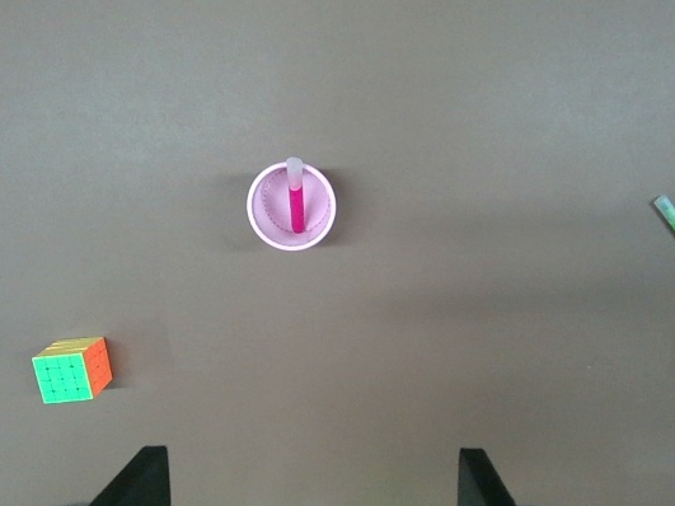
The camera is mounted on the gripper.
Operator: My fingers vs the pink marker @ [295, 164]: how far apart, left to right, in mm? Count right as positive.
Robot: -39
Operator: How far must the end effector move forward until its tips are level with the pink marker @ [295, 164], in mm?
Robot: 327
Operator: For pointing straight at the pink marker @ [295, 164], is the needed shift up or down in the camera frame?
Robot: up
